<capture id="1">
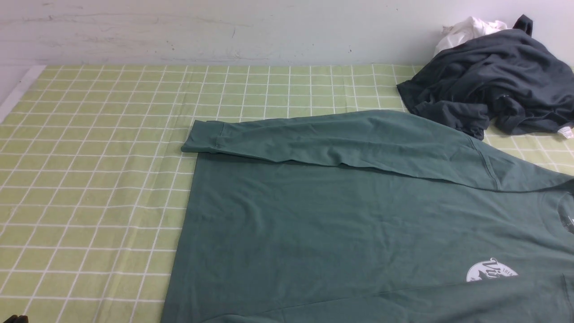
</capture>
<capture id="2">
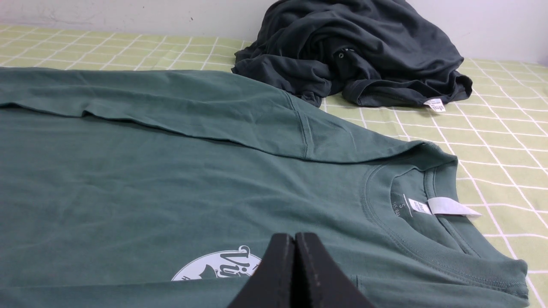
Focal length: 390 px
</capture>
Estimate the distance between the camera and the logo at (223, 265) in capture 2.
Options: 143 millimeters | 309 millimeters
309 millimeters
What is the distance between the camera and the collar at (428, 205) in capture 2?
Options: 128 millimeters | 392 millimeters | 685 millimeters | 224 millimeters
392 millimeters
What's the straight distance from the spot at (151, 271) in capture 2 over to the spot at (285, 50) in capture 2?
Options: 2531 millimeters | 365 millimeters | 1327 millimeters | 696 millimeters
365 millimeters
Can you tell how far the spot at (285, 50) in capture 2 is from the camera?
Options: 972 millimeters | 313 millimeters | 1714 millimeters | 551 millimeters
551 millimeters
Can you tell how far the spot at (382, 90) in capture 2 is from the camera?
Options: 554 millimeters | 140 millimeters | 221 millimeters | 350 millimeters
554 millimeters
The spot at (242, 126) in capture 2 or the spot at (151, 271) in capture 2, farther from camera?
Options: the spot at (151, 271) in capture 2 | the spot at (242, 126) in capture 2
the spot at (242, 126) in capture 2
